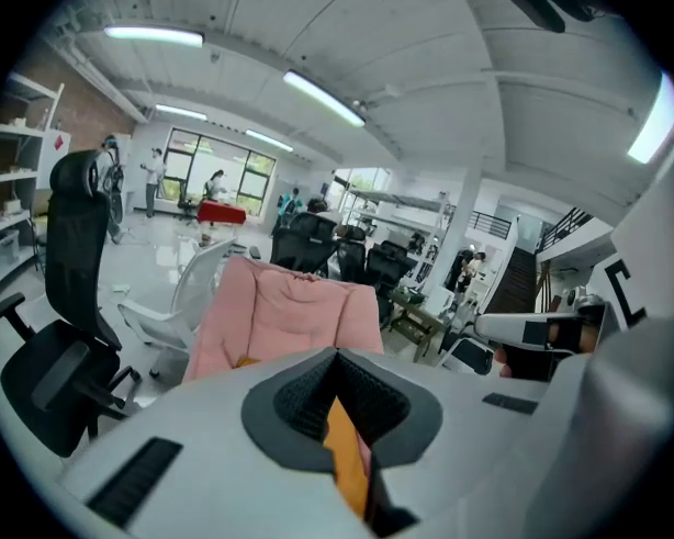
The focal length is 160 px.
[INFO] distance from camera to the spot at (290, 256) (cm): 115
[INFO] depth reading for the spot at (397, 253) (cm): 170
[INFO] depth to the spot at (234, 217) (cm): 265
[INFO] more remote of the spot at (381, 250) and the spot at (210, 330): spot at (381, 250)
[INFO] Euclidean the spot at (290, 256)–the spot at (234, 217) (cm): 231
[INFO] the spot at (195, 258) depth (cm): 48
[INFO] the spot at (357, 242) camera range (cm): 190
